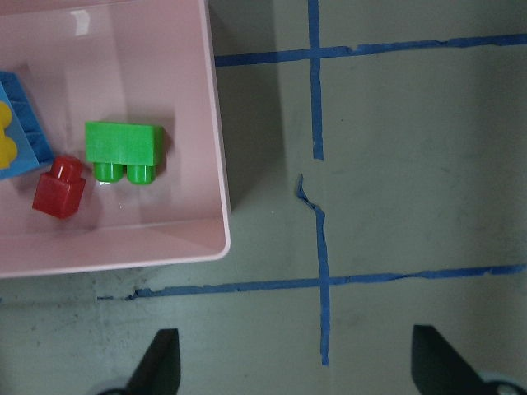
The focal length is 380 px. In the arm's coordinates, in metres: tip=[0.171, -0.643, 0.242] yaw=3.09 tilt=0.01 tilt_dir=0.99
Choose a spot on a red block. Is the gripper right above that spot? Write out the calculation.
Red block: at (61, 185)
Spot straight below the gripper: (278, 223)
Offset right in the picture: about -0.210 m
Offset up in the picture: about 0.048 m
Picture right, in the arm's axes = (cos(yaw), sin(yaw)) = (cos(3.09), sin(3.09)) = (-0.999, 0.052)
Picture up, in the arm's axes = (-sin(yaw), cos(yaw)) = (-0.052, -0.999)
Move = offset right * picture right + offset up * picture up = -0.210 * (-0.999, 0.052) + 0.048 * (-0.052, -0.999) = (0.207, -0.059) m
Target = tip + move = (0.171, -0.643) + (0.207, -0.059) = (0.378, -0.702) m
Distance to move = sqrt(0.207^2 + (-0.059)^2) = 0.215 m
Lined up (within 0.02 m)? 0.215 >= 0.02, so no
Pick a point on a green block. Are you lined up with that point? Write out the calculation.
Green block: at (116, 146)
Spot straight below the gripper: (278, 223)
Offset right in the picture: about -0.151 m
Offset up in the picture: about 0.084 m
Picture right, in the arm's axes = (cos(yaw), sin(yaw)) = (cos(3.09), sin(3.09)) = (-0.999, 0.052)
Picture up, in the arm's axes = (-sin(yaw), cos(yaw)) = (-0.052, -0.999)
Move = offset right * picture right + offset up * picture up = -0.151 * (-0.999, 0.052) + 0.084 * (-0.052, -0.999) = (0.146, -0.092) m
Target = tip + move = (0.171, -0.643) + (0.146, -0.092) = (0.317, -0.735) m
Distance to move = sqrt(0.146^2 + (-0.092)^2) = 0.173 m
Lined up (within 0.02 m)? 0.173 >= 0.02, so no
